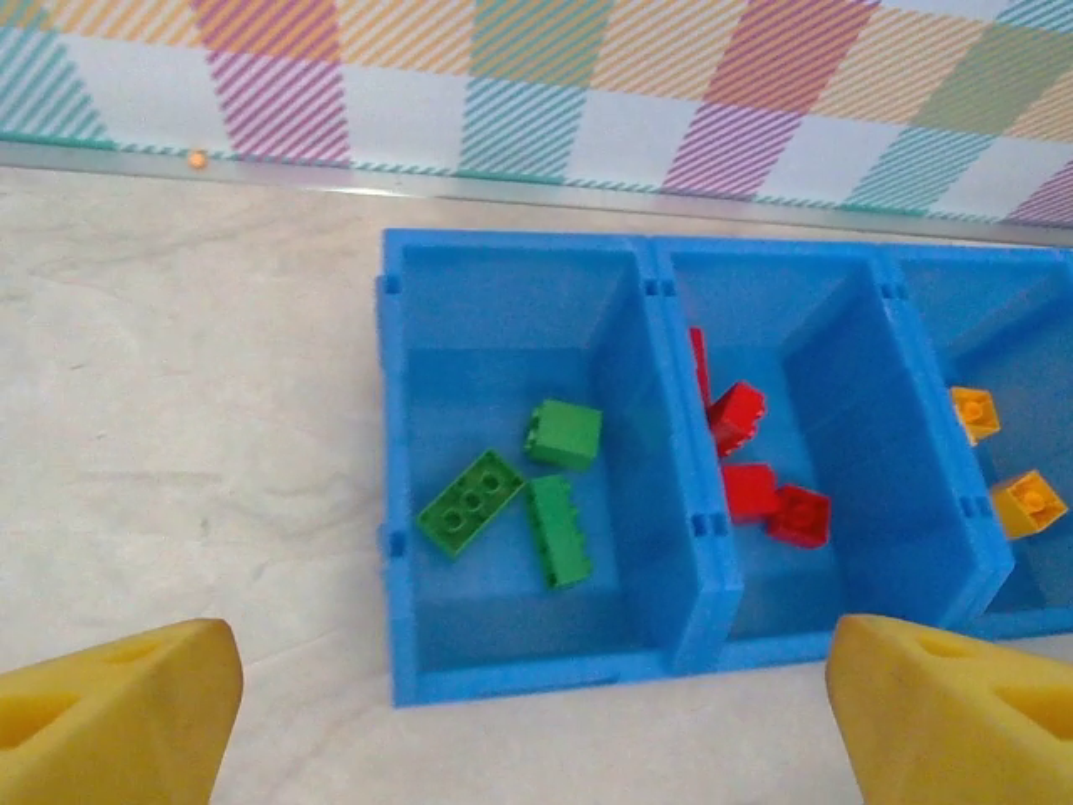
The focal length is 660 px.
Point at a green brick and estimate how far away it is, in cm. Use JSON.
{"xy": [549, 507], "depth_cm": 38.7}
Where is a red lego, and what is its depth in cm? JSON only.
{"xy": [798, 524], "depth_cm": 42.7}
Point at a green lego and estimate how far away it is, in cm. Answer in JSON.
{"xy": [490, 482], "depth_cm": 40.3}
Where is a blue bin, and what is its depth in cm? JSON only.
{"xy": [996, 306], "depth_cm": 47.7}
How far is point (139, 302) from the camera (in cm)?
43.4
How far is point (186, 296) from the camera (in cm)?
44.1
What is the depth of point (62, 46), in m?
0.425
